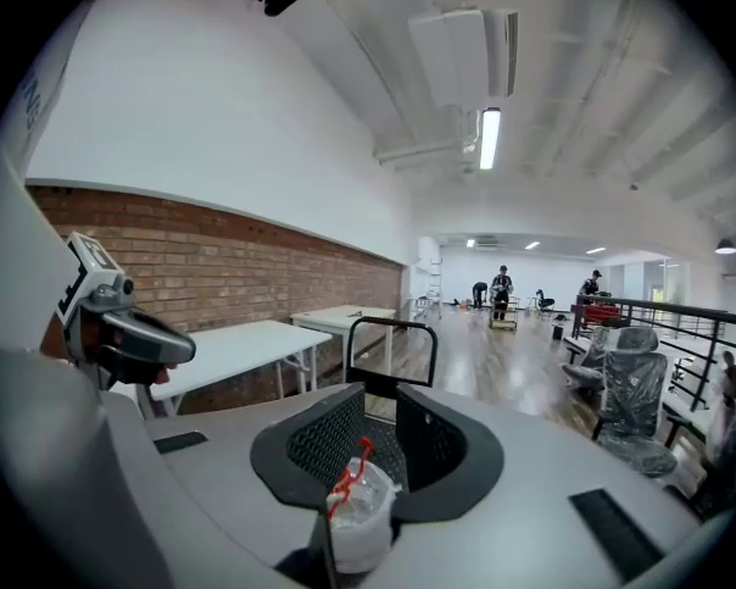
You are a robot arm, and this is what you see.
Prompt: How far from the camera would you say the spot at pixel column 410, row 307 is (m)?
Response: 3.9

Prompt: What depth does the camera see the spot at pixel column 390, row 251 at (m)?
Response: 2.8

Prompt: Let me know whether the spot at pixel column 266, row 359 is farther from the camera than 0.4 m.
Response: Yes

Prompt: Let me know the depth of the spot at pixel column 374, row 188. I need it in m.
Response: 2.2

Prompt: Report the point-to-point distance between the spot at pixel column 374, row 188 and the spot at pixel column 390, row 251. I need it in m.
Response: 1.0

